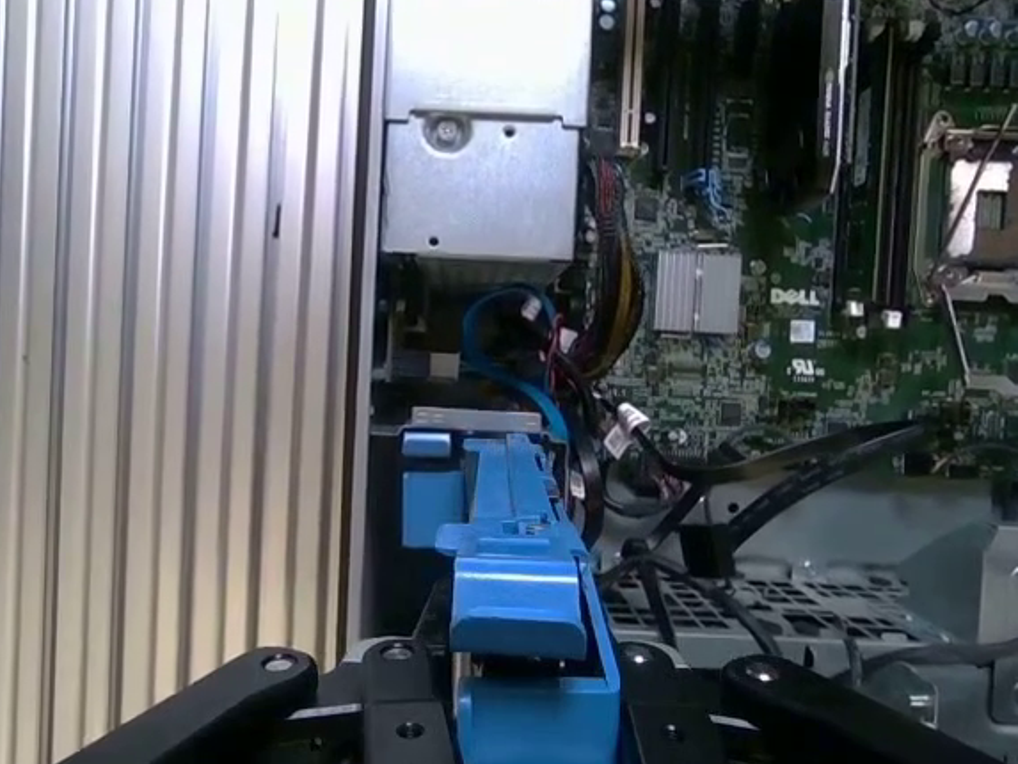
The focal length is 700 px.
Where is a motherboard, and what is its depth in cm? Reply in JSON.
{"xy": [814, 302], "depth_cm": 36.8}
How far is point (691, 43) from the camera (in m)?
0.360
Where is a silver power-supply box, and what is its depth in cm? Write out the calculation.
Pixel: (491, 31)
Edges: (385, 116), (586, 123)
Span in pixels = √((586 - 385)² + (123 - 116)²) = 201 px
Physical span ≈ 6.4 cm
Distance from the camera = focal length · physical span / span in pixels = 700 · 6.4 / 201 = 22.3 cm
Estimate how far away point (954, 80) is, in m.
0.358
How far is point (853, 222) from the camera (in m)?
0.352
